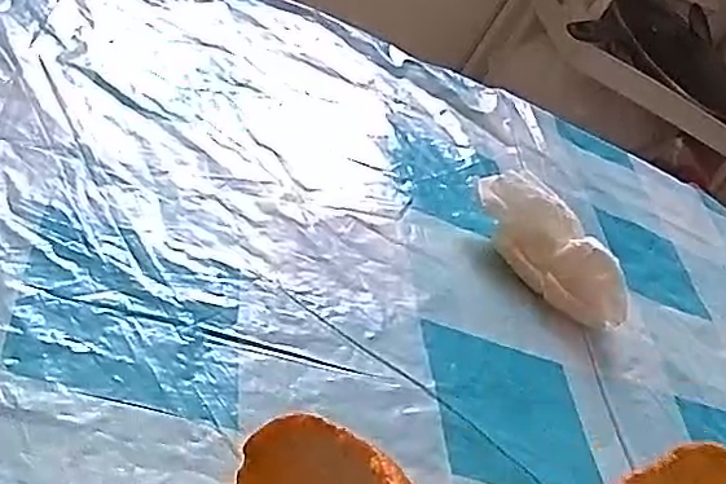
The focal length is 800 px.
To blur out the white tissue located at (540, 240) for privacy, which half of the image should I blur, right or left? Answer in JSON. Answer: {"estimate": "right"}
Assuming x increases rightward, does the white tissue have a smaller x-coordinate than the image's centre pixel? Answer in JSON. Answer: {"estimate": "no"}
